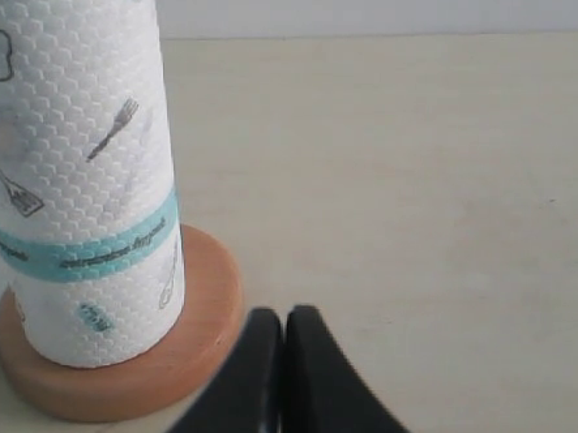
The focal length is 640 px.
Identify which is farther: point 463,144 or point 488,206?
point 463,144

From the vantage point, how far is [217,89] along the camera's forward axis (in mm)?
562

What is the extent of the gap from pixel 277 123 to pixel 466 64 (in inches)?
7.95

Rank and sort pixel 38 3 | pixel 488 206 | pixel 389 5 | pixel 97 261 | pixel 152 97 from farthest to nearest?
pixel 389 5 → pixel 488 206 → pixel 97 261 → pixel 152 97 → pixel 38 3

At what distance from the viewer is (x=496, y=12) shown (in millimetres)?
633

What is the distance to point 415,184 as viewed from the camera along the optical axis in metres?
0.442

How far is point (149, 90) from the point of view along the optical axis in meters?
0.224

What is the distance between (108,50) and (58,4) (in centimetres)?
2.1

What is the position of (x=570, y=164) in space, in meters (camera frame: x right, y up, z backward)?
(0.199, 0.037, -0.456)

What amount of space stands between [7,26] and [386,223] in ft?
0.892

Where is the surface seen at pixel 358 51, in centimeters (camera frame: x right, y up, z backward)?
(6.8, 16.1, -62.1)

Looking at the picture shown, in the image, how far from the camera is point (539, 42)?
2.056 ft

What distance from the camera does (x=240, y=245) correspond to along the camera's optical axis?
0.395 meters

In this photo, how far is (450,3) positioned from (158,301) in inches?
18.64

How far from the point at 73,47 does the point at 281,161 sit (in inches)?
11.09

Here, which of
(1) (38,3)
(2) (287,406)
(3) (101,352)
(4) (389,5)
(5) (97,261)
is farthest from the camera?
(4) (389,5)

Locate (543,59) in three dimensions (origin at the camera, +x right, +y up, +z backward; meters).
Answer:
(0.237, 0.147, -0.597)

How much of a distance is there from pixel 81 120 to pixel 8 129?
0.074 feet

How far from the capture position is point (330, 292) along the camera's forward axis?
362 mm

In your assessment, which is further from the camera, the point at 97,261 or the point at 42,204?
the point at 97,261

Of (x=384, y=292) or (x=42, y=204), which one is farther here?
(x=384, y=292)

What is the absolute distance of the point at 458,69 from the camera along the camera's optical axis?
0.583 meters

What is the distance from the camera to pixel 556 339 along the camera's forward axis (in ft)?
1.090
